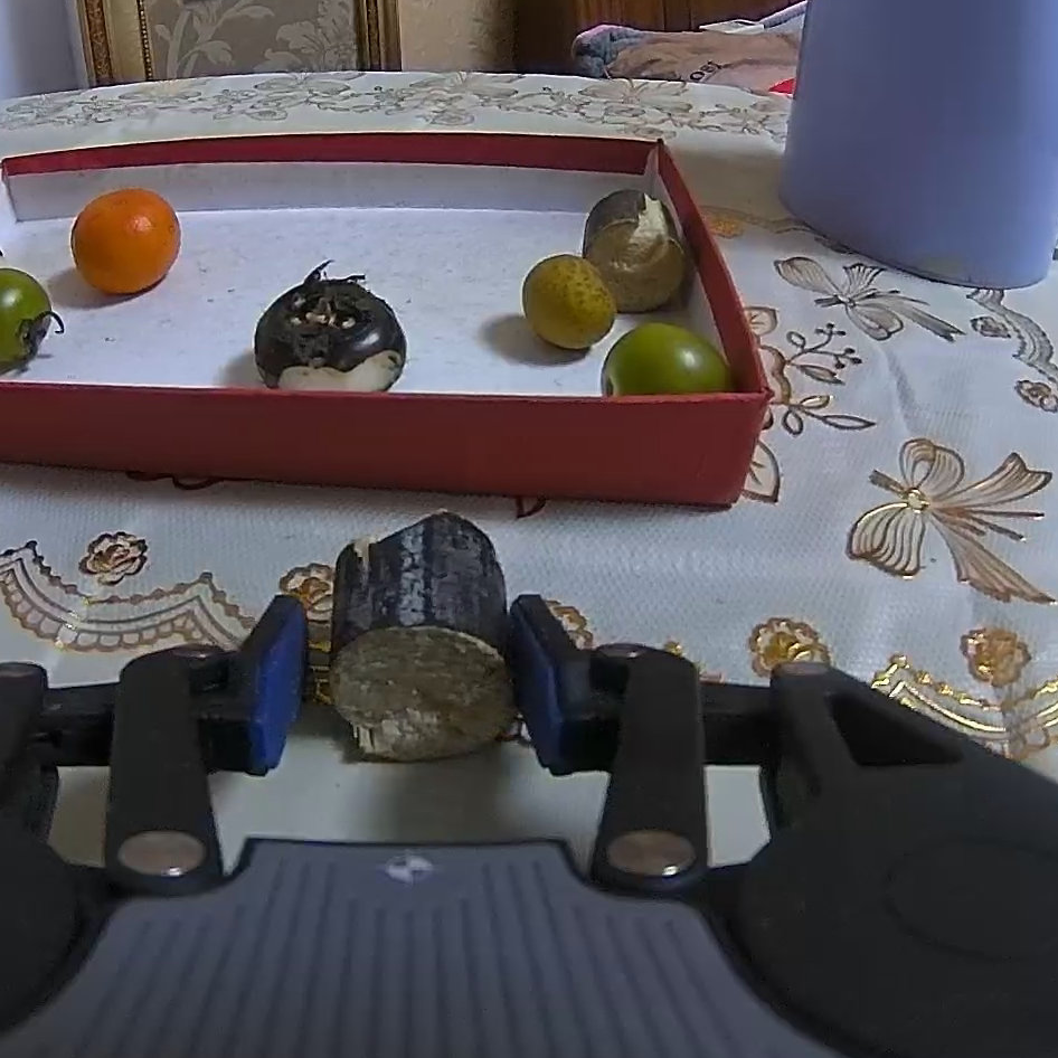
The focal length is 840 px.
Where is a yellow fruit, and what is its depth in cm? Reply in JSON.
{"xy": [569, 305], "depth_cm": 24.1}
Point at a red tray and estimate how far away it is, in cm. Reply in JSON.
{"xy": [444, 219], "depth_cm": 33.8}
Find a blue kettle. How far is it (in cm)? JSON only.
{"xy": [942, 119], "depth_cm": 27.3}
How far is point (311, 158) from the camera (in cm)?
34.6
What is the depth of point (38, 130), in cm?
54.4
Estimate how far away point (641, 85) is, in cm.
54.3
